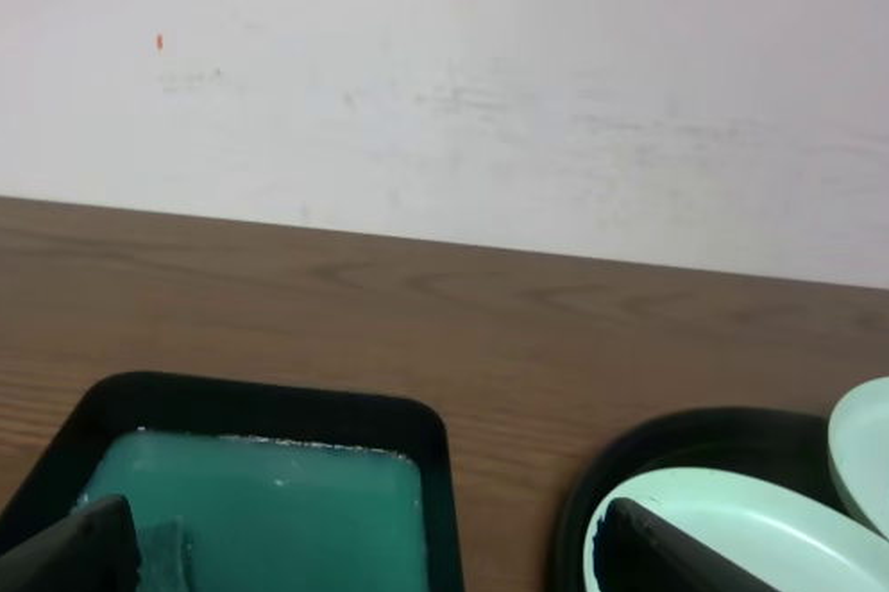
in the image, relative to the plate at pixel x=793, y=537, is the rectangular tray at pixel x=265, y=403 left or right?
Answer: left
Pretend the robot grabs the plate at pixel x=793, y=537 and brings it to the crumpled teal cloth at pixel x=172, y=571. Does the gripper carry it left or right in the frame?
Answer: left
For the rectangular tray at pixel x=265, y=403 to reach the plate at pixel x=793, y=537, which vertical direction in the image does it need to move?
Answer: down
With a forward move of 30 cm, do the fingertips end up short of where they'd be level with the rectangular tray at pixel x=265, y=403? Reply YES or NO.
Answer: NO
Relative to the photo, should the rectangular tray at pixel x=265, y=403 be pushed down or up so it arrives at the crumpled teal cloth at pixel x=172, y=571?
Answer: down
